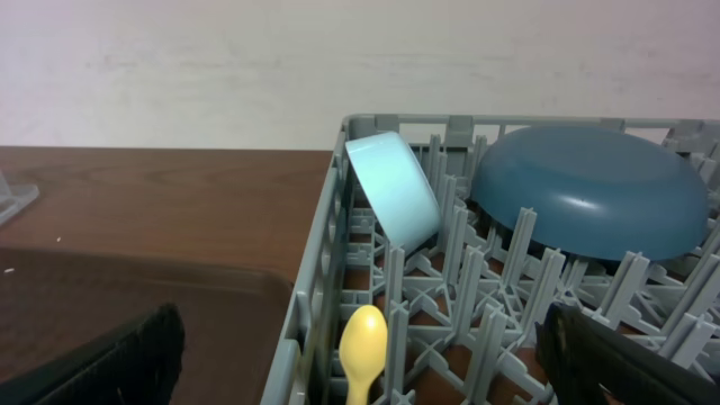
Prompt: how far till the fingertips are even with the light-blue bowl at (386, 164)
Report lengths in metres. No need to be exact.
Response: 0.21

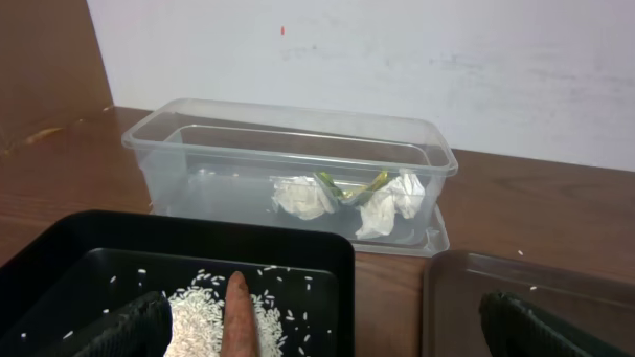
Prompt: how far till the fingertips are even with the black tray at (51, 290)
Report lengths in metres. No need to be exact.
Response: 0.15

